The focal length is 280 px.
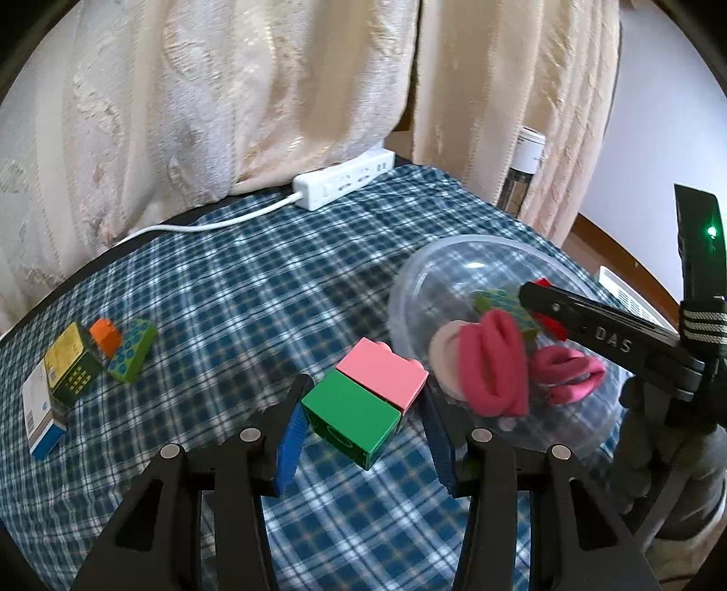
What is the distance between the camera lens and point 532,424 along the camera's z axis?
0.561 feet

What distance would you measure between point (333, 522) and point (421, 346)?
0.142 meters

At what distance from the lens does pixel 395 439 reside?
0.168 meters

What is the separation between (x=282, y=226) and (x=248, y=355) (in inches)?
7.11

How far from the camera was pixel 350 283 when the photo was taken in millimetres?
259

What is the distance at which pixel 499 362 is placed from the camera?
16.0cm

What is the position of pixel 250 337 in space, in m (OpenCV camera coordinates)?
(-0.093, 0.024, 0.215)

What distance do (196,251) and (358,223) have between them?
0.659ft

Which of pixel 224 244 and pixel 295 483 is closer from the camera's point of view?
pixel 295 483

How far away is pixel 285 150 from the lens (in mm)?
346

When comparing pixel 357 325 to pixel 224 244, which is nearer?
pixel 357 325

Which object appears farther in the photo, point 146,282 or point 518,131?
point 518,131

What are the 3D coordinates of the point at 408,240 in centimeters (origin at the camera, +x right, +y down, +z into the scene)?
(5.0, -7.6, 30.7)

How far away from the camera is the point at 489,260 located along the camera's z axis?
290mm

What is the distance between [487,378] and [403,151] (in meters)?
0.494

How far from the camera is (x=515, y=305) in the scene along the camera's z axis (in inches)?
8.72

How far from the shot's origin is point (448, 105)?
0.428 m
